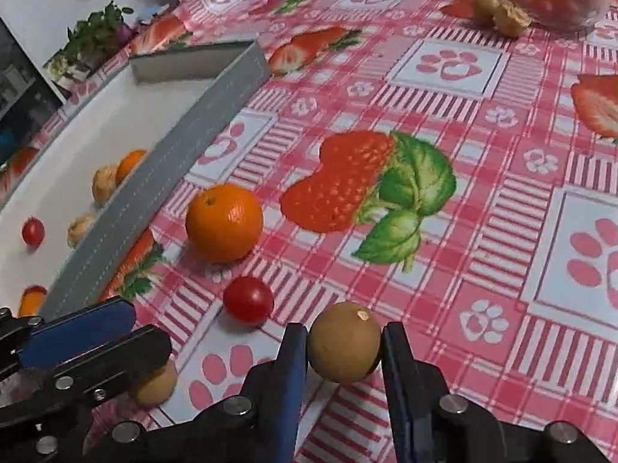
between the similar round brown fruit seen at (346, 334) and the orange seen at (225, 217), the smaller one irl is the similar round brown fruit.
Horizontal move in the image needed to bring the orange seen at (225, 217) to the similar round brown fruit seen at (346, 334): right.
If the robot picked up the similar round brown fruit seen at (346, 334), it would carry it to the small red tomato seen at (249, 299) by moving it to the left in the frame.
In terms of distance from the viewer, the orange seen at (225, 217) is, compared with the similar round brown fruit seen at (346, 334), farther.
Toward the orange seen at (225, 217), the similar round brown fruit seen at (346, 334) must move in the image in this vertical direction: up.
